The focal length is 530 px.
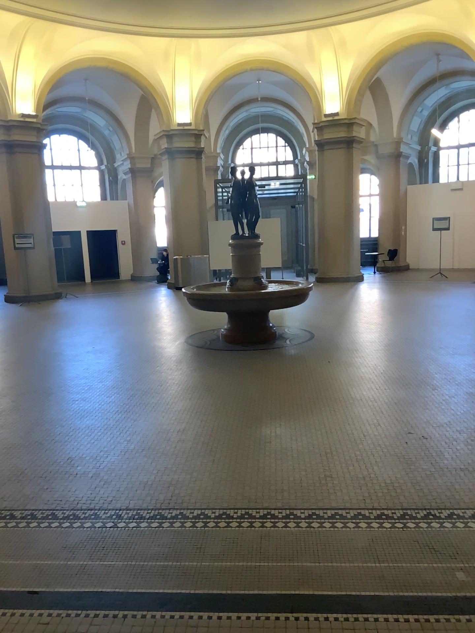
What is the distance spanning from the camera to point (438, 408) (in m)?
4.45

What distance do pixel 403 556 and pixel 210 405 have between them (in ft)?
8.51

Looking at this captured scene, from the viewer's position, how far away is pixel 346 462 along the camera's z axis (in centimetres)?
351

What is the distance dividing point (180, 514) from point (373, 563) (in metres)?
1.08

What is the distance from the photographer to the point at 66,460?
3.73m

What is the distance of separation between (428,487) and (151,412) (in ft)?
8.07

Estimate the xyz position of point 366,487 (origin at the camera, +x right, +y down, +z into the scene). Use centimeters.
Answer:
(78, 107, 315)

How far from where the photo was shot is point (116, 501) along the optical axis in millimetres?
3113

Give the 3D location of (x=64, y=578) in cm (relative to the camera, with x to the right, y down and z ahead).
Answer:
(-79, 124, 242)

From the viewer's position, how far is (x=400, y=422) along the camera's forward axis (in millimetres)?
4168

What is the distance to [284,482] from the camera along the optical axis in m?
3.28

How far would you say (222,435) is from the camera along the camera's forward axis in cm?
412

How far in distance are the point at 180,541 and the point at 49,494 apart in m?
1.03

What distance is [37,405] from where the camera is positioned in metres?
4.90

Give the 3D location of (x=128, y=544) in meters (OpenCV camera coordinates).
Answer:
(-0.55, 1.20, 2.68)

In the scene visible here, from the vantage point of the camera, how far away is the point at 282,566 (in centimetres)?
245
